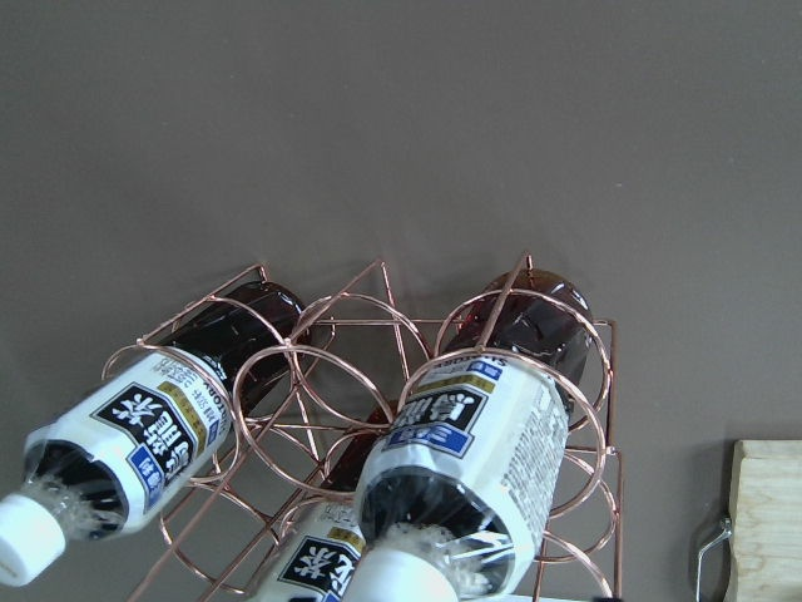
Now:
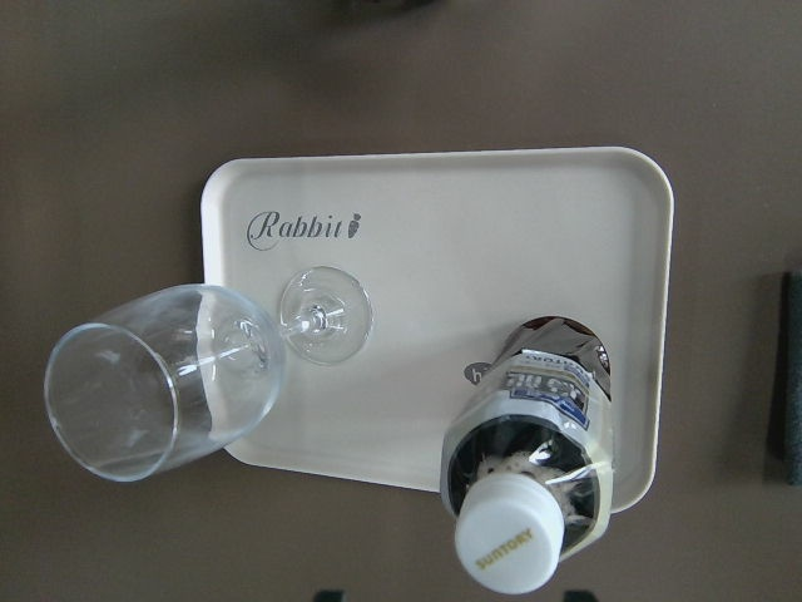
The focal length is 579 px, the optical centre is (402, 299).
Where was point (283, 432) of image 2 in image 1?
out of view
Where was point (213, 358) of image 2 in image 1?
out of view
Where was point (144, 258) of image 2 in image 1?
out of view
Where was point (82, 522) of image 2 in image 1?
out of view
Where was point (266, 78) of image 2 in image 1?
out of view
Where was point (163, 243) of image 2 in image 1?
out of view
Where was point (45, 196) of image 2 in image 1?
out of view
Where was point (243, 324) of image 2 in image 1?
out of view
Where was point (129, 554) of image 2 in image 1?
[23, 124]
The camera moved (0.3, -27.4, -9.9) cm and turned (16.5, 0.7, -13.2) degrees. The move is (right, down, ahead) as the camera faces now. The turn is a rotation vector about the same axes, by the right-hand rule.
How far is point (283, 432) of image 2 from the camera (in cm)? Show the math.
In image 1: out of view, so can't triangulate
Estimated depth ~ 42.9 cm
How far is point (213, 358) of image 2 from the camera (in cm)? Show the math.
In image 1: out of view, so can't triangulate
Estimated depth ~ 23.3 cm
